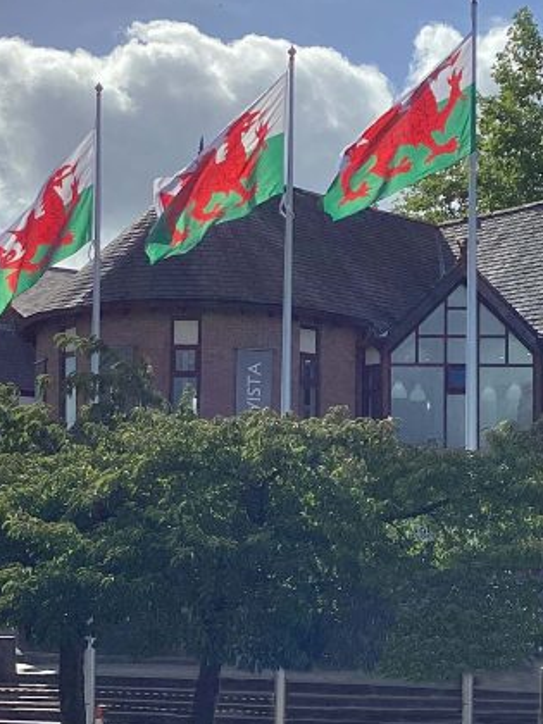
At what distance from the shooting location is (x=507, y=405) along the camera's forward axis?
32.2 m

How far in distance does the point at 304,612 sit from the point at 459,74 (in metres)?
7.88

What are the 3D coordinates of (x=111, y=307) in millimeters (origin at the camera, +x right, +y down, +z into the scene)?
(-3792, -1261, 32090)

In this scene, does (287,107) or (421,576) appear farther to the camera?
(287,107)

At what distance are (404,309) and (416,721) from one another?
15363mm

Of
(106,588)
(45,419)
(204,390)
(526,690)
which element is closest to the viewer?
(106,588)

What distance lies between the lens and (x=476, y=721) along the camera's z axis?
2056 centimetres

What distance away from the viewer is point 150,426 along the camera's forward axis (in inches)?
566

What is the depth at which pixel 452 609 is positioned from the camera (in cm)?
1430

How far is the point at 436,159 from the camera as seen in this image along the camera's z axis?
1728cm

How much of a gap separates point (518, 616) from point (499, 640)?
14.7 inches

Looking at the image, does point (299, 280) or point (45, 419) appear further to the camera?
point (299, 280)

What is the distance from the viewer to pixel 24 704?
23990 millimetres

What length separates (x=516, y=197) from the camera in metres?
49.1

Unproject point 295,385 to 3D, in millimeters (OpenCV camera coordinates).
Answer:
(574, 570, 32180)

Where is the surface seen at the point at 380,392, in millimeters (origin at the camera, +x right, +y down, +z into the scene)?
(2607, 740, 32419)

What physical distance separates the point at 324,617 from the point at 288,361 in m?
4.54

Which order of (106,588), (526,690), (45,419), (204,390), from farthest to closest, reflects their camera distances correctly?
1. (204,390)
2. (526,690)
3. (45,419)
4. (106,588)

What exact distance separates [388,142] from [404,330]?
14689 mm

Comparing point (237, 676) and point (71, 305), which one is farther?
point (71, 305)

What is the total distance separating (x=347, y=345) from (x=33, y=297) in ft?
33.9

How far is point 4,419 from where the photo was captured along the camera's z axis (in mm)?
16155

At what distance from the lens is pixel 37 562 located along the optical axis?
45.1 feet
